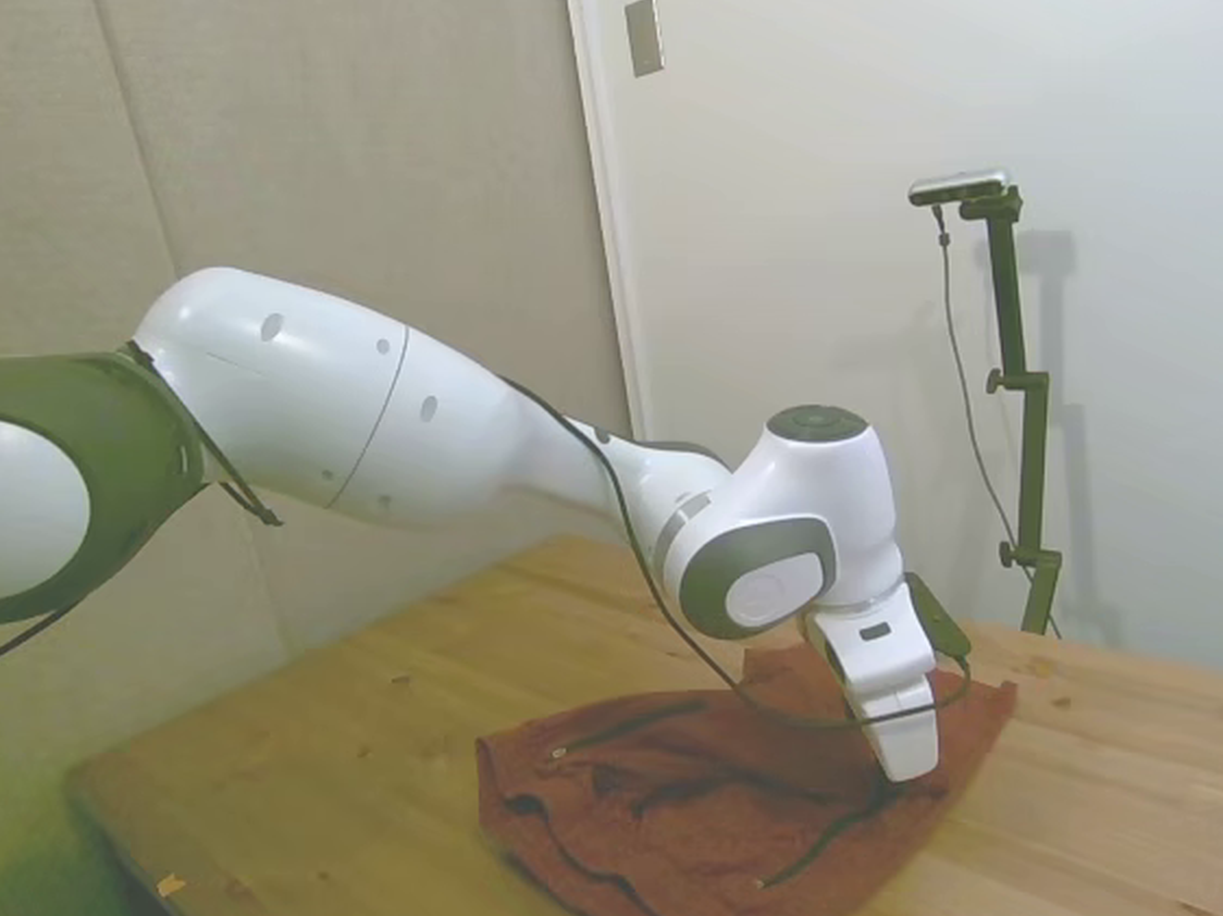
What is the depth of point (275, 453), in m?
0.408
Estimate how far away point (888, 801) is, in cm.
69.7
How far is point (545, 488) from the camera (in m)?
0.595
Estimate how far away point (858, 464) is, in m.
0.561
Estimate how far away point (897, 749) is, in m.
0.587
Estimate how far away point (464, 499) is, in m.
0.455
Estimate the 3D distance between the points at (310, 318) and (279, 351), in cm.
2.4
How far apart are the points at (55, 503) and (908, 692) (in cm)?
49.2
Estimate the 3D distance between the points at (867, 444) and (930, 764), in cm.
23.1
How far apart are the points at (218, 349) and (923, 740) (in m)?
0.492
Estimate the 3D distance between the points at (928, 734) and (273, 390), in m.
0.463
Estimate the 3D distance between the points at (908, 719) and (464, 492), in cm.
33.9
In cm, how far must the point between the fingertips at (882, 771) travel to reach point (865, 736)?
3.2
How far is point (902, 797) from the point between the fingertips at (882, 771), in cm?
3.6
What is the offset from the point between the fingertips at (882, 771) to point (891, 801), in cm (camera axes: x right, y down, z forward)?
-0.1, 1.2, -3.4
